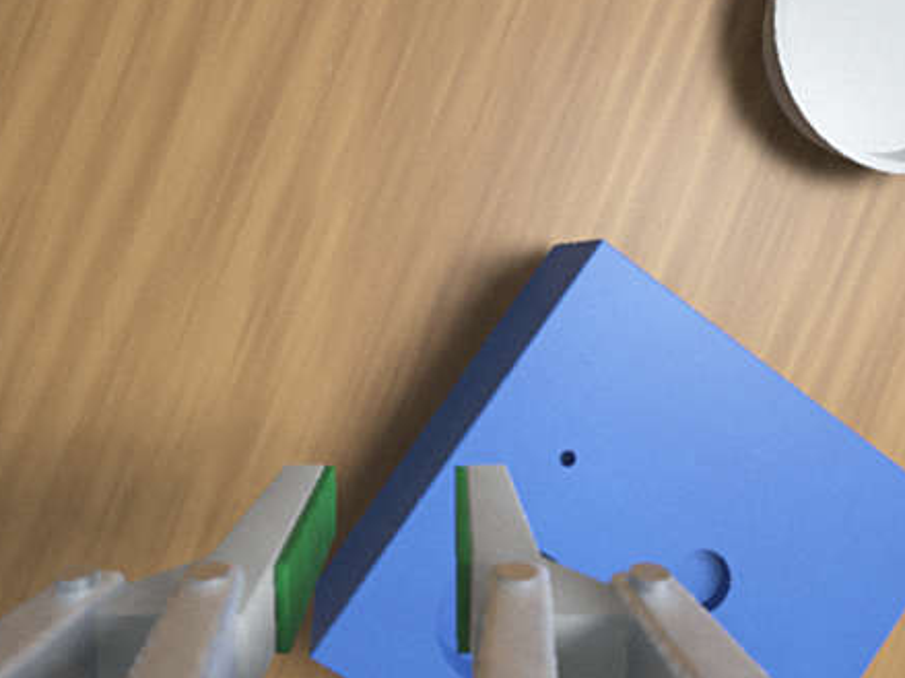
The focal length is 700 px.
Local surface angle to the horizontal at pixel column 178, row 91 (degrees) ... 0
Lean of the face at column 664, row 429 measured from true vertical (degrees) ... 90
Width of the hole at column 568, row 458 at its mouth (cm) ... 0.4
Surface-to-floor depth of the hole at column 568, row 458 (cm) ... 0.5
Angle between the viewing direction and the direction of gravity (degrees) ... 10
